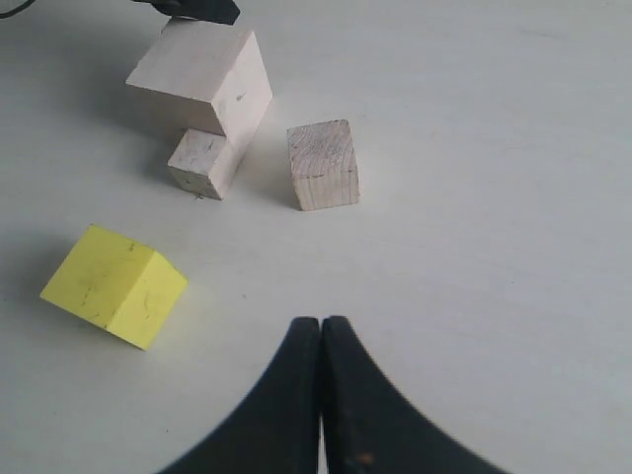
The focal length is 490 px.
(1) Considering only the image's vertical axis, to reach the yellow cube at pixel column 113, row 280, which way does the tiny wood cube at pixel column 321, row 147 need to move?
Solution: down
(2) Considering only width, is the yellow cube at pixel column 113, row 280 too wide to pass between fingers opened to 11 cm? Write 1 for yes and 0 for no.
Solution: 0
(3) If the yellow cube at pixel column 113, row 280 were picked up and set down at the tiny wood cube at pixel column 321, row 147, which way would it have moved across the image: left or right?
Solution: right
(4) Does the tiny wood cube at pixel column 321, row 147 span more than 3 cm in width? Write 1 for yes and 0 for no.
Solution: 1
